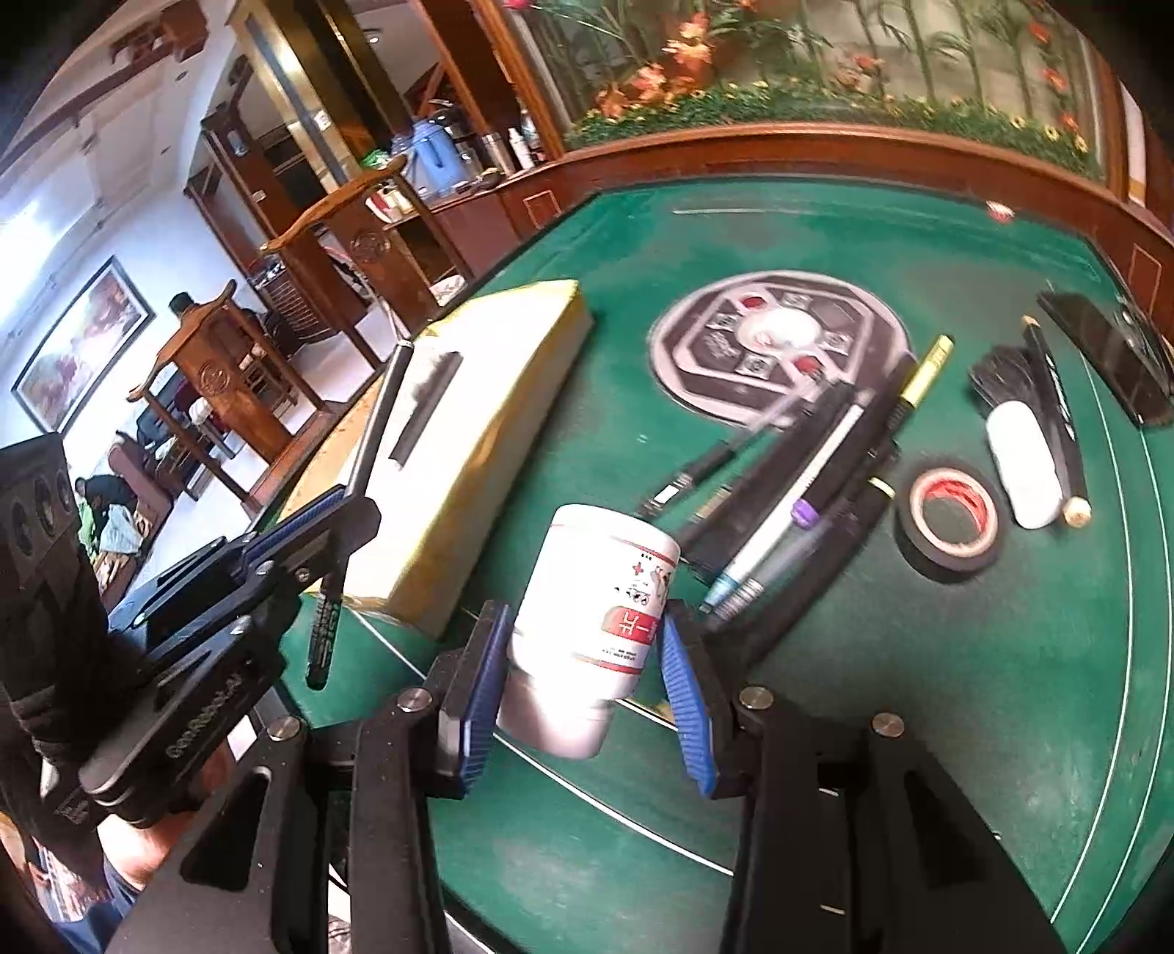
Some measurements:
A string stretched from the wooden rail at (807, 153) to the black tape roll at (954, 521) would measure one hundred twenty centimetres.
Between the round grey panel at (777, 344) and the wooden rail at (807, 153), the one lying at greater depth is the wooden rail.
The white bottle at (594, 587) has a width of three centimetres.
